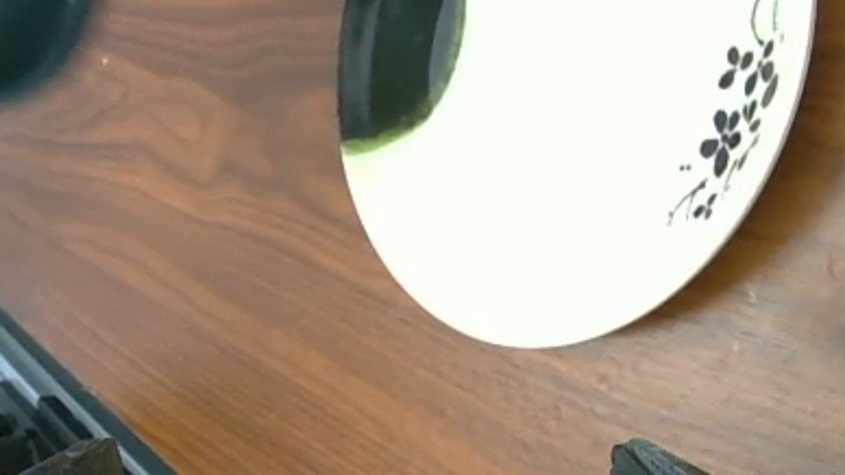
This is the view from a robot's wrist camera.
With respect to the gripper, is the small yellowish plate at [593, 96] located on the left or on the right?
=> That's right.
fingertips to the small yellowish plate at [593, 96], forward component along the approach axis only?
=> That'd be 11.1 centimeters.
